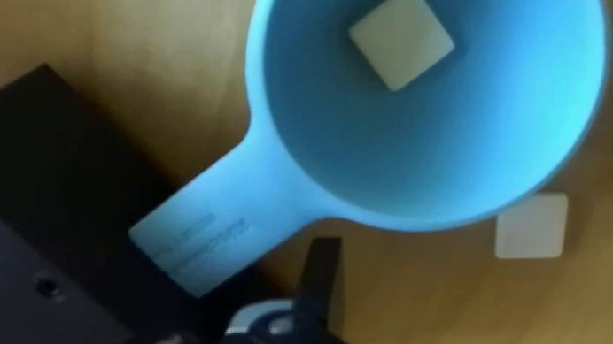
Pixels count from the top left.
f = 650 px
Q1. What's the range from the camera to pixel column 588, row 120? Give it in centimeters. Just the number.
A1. 12.4

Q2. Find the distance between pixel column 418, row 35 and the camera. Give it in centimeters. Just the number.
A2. 14.9

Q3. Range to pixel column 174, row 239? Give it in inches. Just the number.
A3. 5.9

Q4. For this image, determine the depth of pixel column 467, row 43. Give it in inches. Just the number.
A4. 5.9

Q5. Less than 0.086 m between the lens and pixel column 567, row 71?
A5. no

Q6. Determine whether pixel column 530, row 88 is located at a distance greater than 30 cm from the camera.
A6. no

